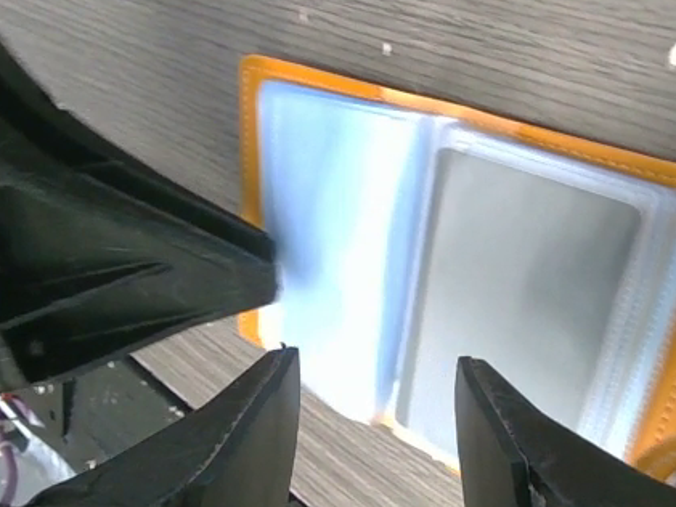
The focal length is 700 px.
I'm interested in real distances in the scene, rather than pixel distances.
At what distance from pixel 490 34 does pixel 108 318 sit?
0.136m

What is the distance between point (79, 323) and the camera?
211 millimetres

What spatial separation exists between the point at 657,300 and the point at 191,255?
0.421ft

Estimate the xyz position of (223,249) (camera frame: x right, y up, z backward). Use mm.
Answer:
(-34, 1, -211)

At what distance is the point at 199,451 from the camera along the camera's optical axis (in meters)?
0.091

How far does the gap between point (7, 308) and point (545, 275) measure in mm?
143

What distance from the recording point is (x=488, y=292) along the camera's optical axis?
17.7cm

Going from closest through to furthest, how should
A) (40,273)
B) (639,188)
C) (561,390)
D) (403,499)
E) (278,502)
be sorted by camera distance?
1. (278,502)
2. (639,188)
3. (561,390)
4. (40,273)
5. (403,499)

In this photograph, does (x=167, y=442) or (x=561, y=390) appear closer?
(x=167, y=442)

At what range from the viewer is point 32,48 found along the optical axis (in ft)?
1.128

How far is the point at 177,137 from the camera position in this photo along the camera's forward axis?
10.90 inches

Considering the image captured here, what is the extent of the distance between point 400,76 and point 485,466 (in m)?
0.127

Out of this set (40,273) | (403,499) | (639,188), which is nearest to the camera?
(639,188)

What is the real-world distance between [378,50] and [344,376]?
0.328 ft

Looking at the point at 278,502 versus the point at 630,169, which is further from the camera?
the point at 630,169

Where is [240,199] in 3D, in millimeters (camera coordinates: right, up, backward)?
(-35, 19, -258)

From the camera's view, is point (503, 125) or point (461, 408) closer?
point (461, 408)

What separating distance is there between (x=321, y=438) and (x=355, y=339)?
58 mm

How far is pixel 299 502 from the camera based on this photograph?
27.7cm

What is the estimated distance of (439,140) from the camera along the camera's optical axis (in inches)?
7.14

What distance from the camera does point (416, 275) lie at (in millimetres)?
190

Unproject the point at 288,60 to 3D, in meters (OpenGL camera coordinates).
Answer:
(-0.015, 0.059, -0.218)

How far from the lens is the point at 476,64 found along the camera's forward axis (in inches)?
7.05
